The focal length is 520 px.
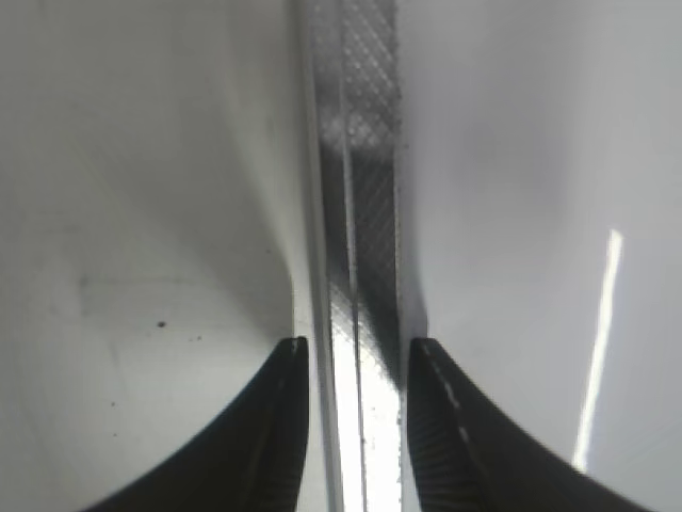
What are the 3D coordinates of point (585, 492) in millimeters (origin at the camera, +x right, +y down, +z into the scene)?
(30, 31, 64)

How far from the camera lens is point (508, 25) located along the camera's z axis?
104 mm

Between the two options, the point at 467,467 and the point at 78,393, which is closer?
the point at 467,467

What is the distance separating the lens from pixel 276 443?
0.262 feet

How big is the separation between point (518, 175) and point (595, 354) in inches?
2.22

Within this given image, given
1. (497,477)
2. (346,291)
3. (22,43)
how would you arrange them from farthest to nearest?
(346,291), (22,43), (497,477)

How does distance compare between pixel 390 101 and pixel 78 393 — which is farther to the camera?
pixel 78 393

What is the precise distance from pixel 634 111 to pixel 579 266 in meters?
0.037

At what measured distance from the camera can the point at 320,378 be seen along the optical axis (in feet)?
0.428

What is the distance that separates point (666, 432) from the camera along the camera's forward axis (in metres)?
0.153

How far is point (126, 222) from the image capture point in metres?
0.109

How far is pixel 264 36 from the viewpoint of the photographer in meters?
0.100

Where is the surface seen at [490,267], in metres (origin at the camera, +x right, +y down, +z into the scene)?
(0.035, 0.007, 0.123)

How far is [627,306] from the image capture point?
0.438 feet

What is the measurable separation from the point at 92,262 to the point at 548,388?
116 millimetres

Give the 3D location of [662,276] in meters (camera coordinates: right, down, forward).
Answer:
(0.080, 0.010, 0.132)

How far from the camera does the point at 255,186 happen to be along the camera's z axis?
0.110 metres

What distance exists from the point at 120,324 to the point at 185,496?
64 mm

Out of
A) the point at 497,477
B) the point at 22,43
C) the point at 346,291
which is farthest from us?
the point at 346,291

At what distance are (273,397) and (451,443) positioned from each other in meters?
0.030

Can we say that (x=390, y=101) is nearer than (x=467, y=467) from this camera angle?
No

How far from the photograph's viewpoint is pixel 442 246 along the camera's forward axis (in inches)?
4.70
